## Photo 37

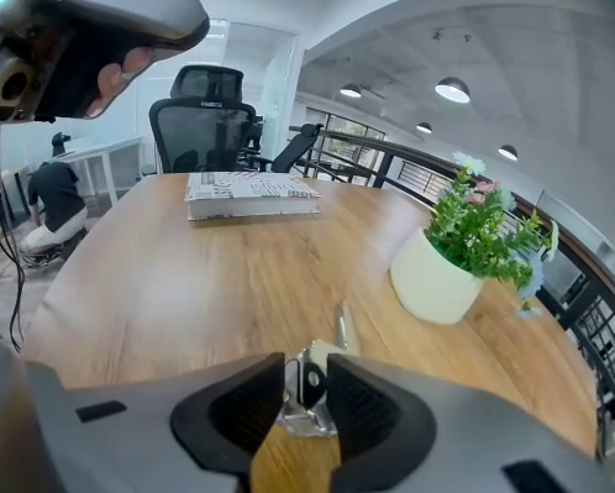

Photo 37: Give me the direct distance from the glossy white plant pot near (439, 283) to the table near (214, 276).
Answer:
A straight line from the glossy white plant pot near (439, 283) to the table near (214, 276) would be 24.7 centimetres long.
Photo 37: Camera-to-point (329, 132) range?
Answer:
Point (329, 132) is at a depth of 174.9 centimetres.
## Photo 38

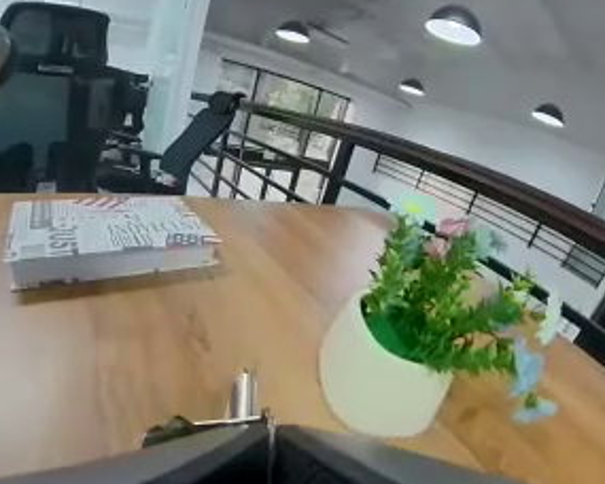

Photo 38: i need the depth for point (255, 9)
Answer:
The range from the camera to point (255, 9) is 465.0 centimetres.
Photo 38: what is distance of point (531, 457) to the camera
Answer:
Point (531, 457) has a depth from the camera of 24.1 centimetres.
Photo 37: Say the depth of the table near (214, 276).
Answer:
The camera is separated from the table near (214, 276) by 18.8 centimetres.
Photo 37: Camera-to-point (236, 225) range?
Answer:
Measured from the camera, point (236, 225) is 28.2 centimetres away.
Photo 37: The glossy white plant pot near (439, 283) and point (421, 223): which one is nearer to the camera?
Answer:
Comparing how far the glossy white plant pot near (439, 283) and point (421, 223) are from the camera, the nearer is the glossy white plant pot near (439, 283).
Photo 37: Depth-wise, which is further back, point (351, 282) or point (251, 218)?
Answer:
Of point (351, 282) and point (251, 218), the camera is farther from point (251, 218).
